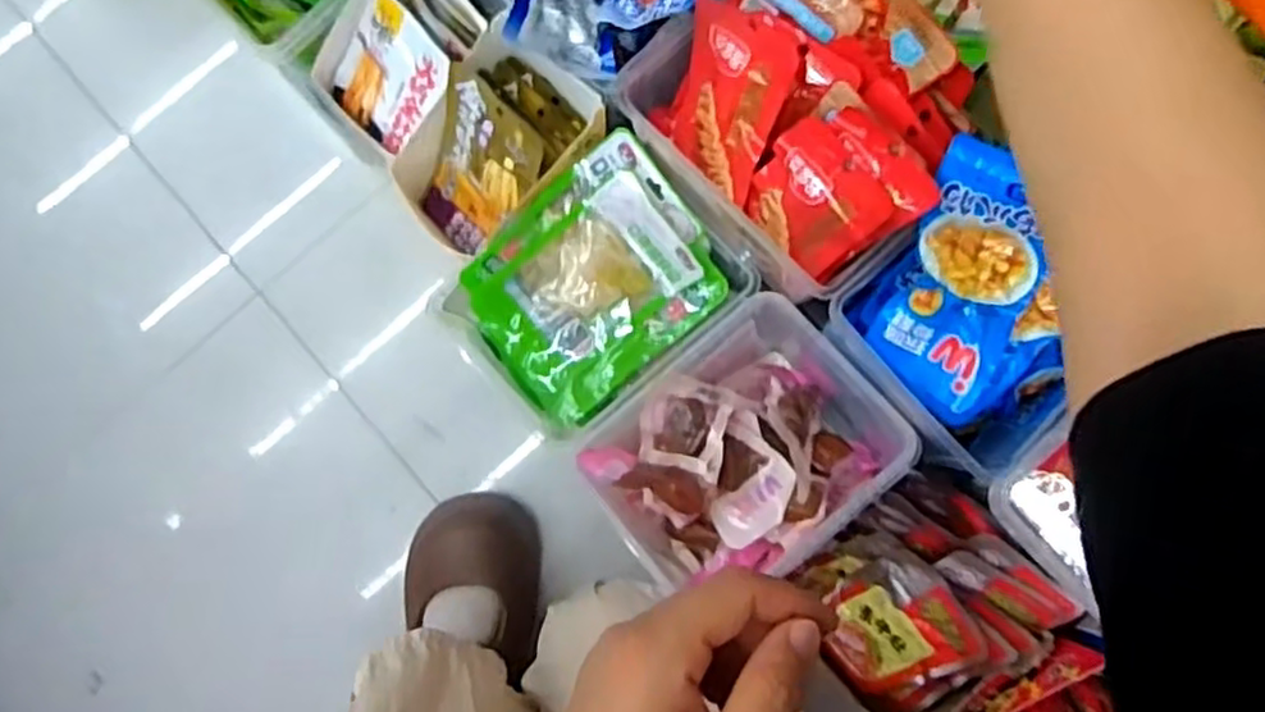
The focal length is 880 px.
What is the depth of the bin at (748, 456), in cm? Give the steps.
Edge pixels: (638, 559), (855, 368)
Physical span ≈ 21.2 cm
Apparent span = sqrt((855 - 638)^2 + (559 - 368)^2) = 289 px
Depth = focal length * physical span / apparent span = 880 * 21.2 / 289 = 64.6 cm
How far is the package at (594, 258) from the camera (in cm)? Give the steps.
Edge pixels: (498, 362), (684, 202)
Physical span ≈ 18.1 cm
Apparent span = sqrt((684 - 498)^2 + (362 - 202)^2) = 245 px
Depth = focal length * physical span / apparent span = 880 * 18.1 / 245 = 65.0 cm
